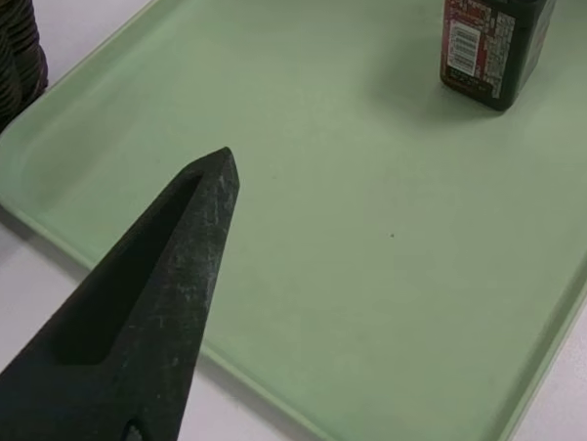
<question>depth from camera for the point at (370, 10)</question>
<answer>14 inches.</answer>
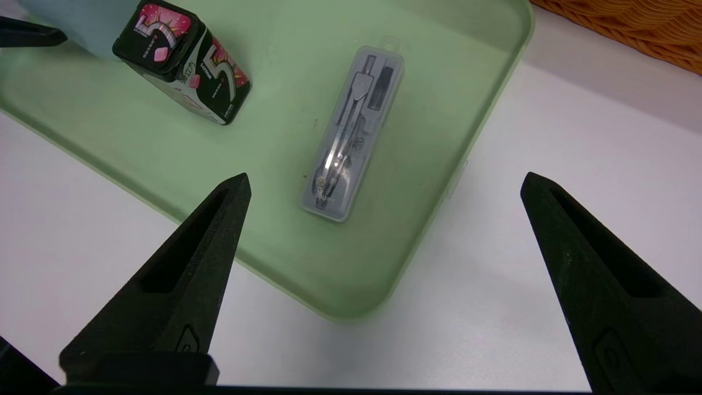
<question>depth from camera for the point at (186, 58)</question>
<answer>8 inches.</answer>
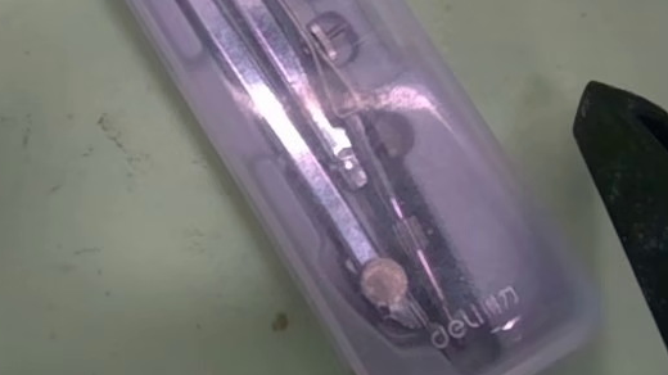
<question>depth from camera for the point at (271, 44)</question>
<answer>5 inches.</answer>
